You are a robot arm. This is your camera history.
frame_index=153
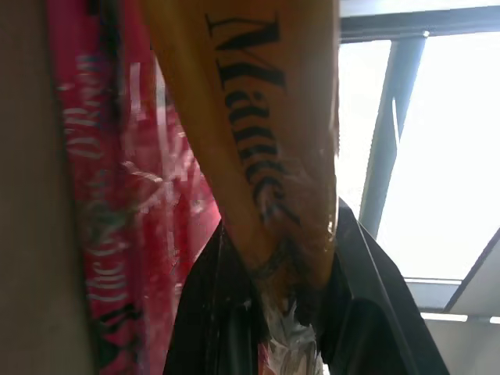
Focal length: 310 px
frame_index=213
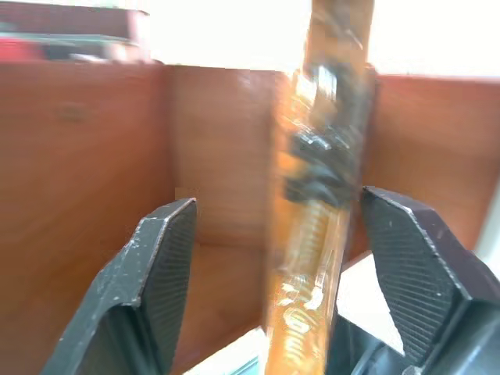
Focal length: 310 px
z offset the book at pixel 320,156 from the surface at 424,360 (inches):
0.8
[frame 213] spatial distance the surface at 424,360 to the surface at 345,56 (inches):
3.1
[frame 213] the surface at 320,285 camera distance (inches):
3.9
